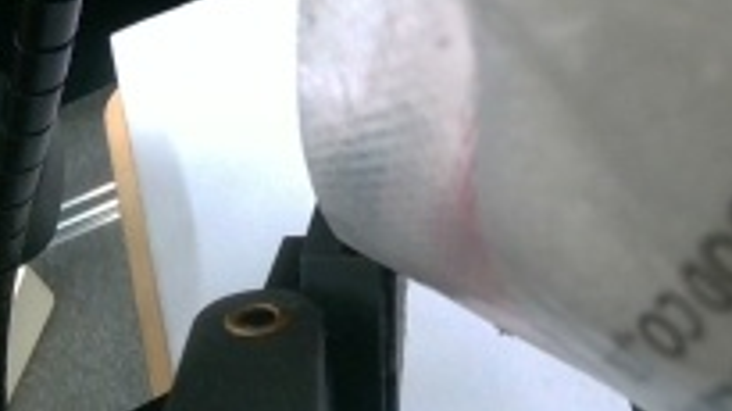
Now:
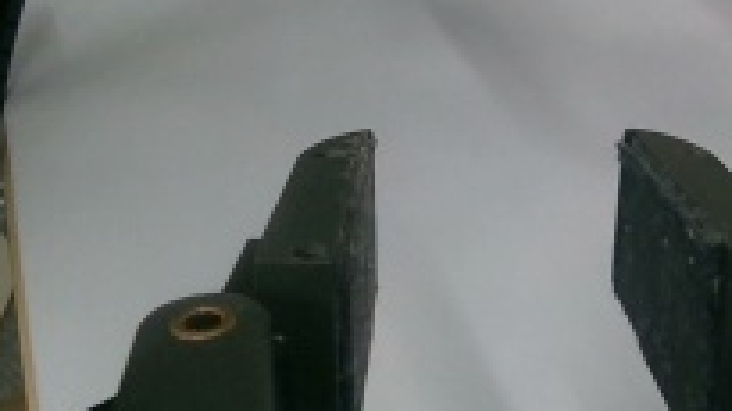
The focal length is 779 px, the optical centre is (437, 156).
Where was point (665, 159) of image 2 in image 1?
on the gripper
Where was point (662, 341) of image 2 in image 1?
on the gripper
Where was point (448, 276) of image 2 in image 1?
out of view
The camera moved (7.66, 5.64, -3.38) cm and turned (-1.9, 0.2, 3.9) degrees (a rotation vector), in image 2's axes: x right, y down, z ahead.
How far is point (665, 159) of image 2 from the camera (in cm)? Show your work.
Match in image 1: it moves with the camera, so can't triangulate
Depth by eye ≈ 9.3 cm
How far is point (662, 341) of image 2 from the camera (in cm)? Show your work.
Match in image 1: it moves with the camera, so can't triangulate
Depth by eye ≈ 8.8 cm
